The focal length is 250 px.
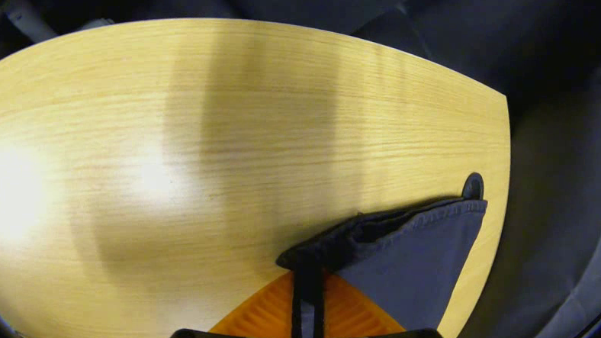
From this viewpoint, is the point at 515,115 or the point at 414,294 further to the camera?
the point at 515,115

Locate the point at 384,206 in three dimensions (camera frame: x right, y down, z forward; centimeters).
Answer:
(6.3, 3.2, 17.3)

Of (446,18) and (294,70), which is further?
(446,18)

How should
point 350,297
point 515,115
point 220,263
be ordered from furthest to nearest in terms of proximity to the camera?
point 515,115 → point 220,263 → point 350,297

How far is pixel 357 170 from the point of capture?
16.6 cm

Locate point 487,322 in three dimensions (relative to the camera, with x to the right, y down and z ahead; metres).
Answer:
(0.310, 0.291, 0.235)

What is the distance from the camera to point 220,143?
13.6cm

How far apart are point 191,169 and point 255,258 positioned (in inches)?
2.87

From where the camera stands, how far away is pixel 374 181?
170mm

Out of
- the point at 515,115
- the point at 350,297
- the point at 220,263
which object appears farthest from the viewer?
the point at 515,115

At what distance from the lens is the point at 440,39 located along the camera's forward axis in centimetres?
34.1

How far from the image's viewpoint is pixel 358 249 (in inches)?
5.95

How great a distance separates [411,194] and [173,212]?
0.575 ft

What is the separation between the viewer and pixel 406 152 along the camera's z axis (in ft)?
0.599

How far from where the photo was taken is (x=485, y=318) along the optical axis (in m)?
0.242

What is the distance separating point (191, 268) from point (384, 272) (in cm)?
13.8

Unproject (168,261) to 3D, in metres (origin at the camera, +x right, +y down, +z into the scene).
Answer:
(-0.084, 0.065, 0.128)

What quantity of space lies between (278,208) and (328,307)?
0.241ft

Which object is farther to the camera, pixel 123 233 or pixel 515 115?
pixel 515 115

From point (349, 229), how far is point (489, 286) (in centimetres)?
32.8

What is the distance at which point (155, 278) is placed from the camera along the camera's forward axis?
12.5cm

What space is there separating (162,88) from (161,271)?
0.128 m

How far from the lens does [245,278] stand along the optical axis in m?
0.142
